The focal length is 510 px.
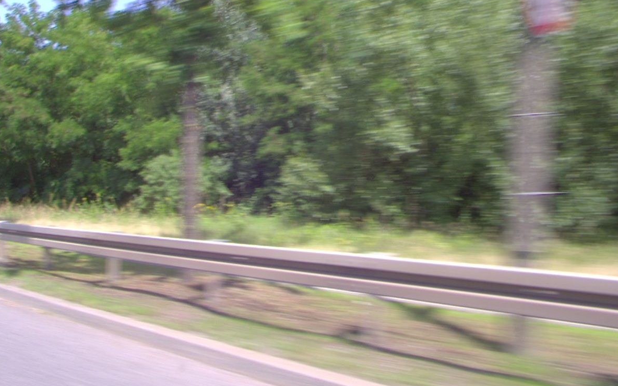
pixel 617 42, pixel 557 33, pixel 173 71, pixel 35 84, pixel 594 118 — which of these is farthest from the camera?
pixel 35 84

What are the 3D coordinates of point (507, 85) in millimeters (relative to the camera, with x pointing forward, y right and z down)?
(9525, 3505, -1859)

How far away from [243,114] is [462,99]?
1074 centimetres

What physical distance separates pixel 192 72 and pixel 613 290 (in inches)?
235

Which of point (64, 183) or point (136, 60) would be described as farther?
point (64, 183)

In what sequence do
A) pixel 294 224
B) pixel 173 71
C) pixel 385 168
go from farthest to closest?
pixel 294 224, pixel 385 168, pixel 173 71

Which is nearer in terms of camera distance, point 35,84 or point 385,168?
point 385,168

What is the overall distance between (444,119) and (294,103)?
5524mm

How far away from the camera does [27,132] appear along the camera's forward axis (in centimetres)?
2137

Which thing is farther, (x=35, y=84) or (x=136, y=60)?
(x=35, y=84)

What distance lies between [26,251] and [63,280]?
432 centimetres

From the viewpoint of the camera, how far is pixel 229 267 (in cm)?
503

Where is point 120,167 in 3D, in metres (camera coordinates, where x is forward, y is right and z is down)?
(22.74, -8.64, -1.11)

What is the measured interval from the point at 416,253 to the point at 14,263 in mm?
7107

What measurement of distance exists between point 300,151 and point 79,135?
37.6ft

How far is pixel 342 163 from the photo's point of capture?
12.1 metres

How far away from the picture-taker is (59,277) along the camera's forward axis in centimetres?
728

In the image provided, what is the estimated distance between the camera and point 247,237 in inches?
467

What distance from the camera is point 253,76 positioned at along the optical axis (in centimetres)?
1891

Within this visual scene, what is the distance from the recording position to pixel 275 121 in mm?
17452

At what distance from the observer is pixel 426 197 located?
1269 centimetres

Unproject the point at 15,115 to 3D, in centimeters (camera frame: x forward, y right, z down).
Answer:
(1965, -1188, -302)

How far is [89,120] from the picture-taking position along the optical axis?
2083cm
